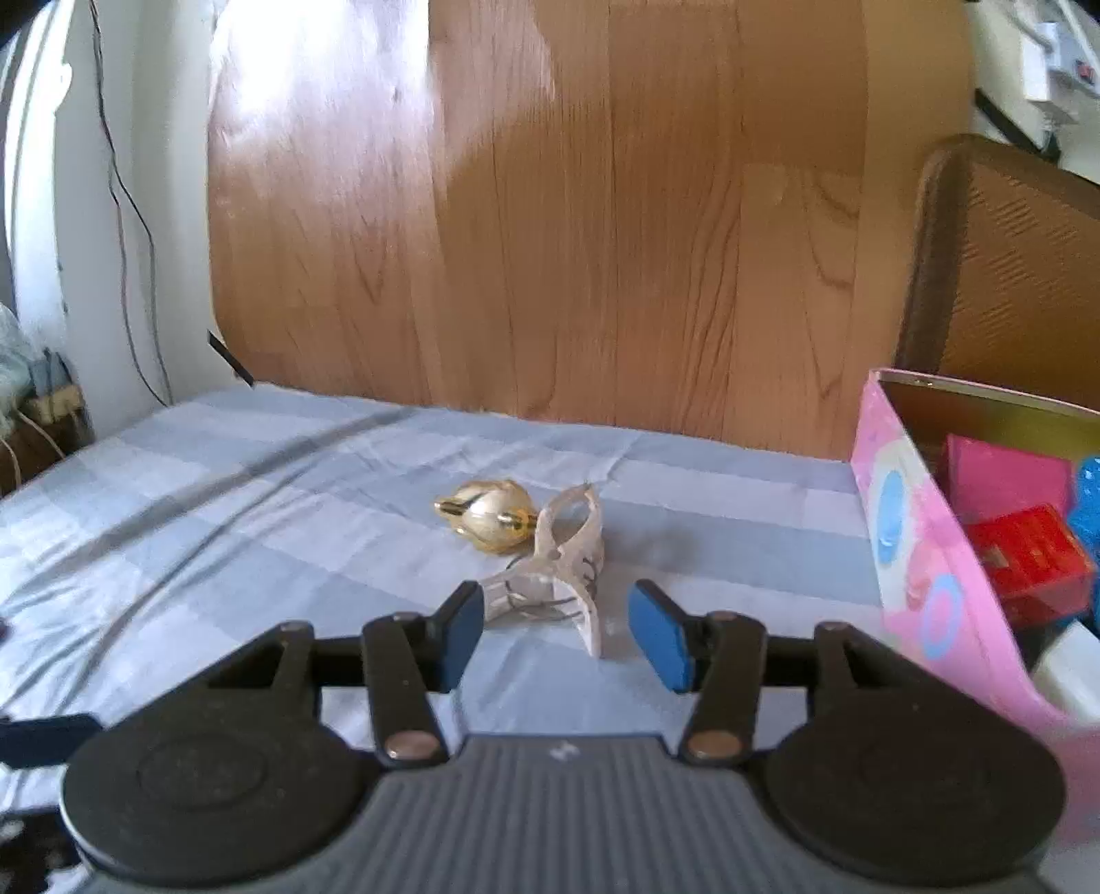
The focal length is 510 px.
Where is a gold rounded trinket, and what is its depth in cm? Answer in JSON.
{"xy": [492, 523], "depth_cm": 23.7}
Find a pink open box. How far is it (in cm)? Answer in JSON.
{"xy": [915, 551], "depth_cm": 16.4}
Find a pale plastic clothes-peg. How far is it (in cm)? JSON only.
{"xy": [561, 578], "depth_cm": 19.7}
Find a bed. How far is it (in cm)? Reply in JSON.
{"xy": [207, 496], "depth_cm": 30.6}
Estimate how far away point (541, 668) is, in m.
0.184
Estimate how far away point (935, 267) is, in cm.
26.2
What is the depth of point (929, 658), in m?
0.129
